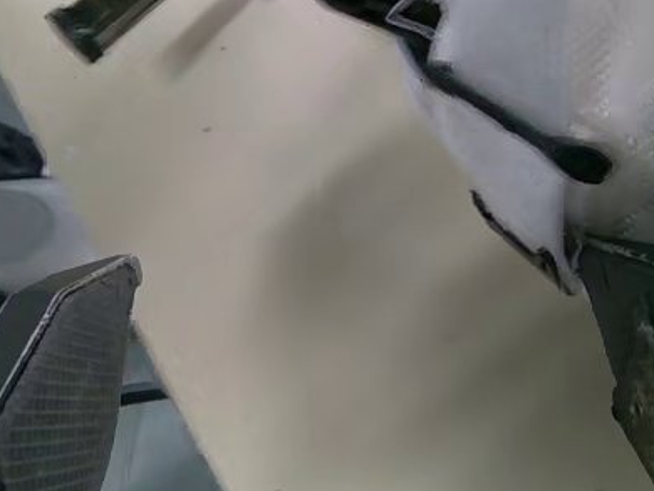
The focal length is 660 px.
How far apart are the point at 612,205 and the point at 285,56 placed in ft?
0.37

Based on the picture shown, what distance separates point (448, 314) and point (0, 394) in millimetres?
97

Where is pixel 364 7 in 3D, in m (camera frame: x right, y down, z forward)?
(0.007, -0.045, 0.122)

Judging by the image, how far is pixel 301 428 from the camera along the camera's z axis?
146 millimetres

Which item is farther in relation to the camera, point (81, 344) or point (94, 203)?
point (94, 203)

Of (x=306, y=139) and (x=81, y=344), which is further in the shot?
(x=306, y=139)

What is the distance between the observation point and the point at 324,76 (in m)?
0.17

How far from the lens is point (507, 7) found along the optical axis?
0.257 feet

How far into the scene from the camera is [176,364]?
16.1cm

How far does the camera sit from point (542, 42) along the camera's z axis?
0.257ft

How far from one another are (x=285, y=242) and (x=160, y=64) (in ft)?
0.24

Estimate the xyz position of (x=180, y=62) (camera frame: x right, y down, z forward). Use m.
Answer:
(-0.044, -0.054, 0.191)

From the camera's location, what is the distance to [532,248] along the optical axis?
10.9 centimetres

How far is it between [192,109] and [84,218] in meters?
0.04

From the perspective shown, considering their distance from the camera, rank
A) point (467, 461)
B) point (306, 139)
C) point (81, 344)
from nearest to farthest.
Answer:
point (81, 344), point (467, 461), point (306, 139)

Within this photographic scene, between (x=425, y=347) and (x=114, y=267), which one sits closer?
(x=114, y=267)

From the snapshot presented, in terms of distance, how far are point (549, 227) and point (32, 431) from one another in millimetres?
72

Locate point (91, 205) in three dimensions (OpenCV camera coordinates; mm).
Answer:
(-68, -12, 186)

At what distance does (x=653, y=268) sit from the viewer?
0.08 m

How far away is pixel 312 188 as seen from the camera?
0.535ft

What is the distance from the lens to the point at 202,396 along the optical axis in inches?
6.13

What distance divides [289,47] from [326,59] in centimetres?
1.3

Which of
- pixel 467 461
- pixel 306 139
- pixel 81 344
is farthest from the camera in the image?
pixel 306 139
